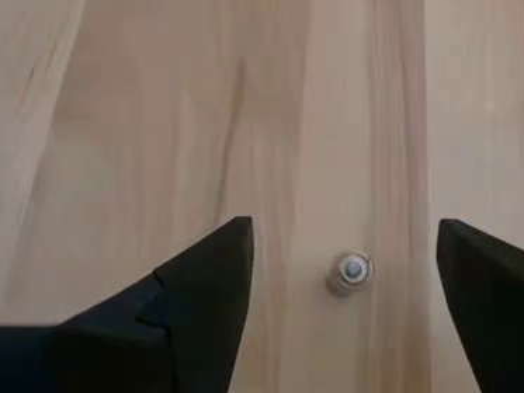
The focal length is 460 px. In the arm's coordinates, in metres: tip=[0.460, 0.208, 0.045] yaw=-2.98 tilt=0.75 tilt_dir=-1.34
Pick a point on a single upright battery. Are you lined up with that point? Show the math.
Single upright battery: at (349, 271)
Going straight down, the gripper lands at: (348, 261)
Error right in the image: about 0.000 m
Error up in the image: about -0.004 m
Image right, in the arm's axes = (cos(yaw), sin(yaw)) = (cos(-2.98), sin(-2.98)) = (-0.987, -0.161)
Image up, in the arm's axes = (-sin(yaw), cos(yaw)) = (0.161, -0.987)
Move = error right * image right + error up * image up = 0.000 * (-0.987, -0.161) + (-0.004) * (0.161, -0.987) = (-0.001, 0.004) m
New position = tip + move = (0.460, 0.208) + (-0.001, 0.004) = (0.459, 0.212) m
Distance to move = sqrt((-0.001)^2 + 0.004^2) = 0.004 m
Lined up (within 0.02 m)? 0.004 < 0.02, so yes
